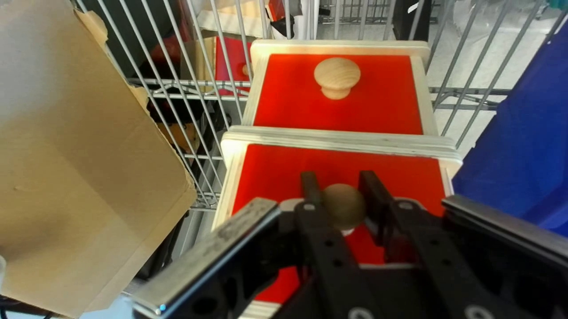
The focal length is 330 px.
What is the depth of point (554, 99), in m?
0.21
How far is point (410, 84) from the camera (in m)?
0.24
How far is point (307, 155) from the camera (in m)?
0.21
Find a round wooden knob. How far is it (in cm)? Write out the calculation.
Pixel: (336, 72)
Edges: (328, 58), (348, 94)
Span in pixels = √((348 - 328)² + (94 - 58)²) = 41 px
Real span ≈ 3.1 cm
Depth = focal length × real span / span in pixels = 330 × 3.1 / 41 = 25.0 cm
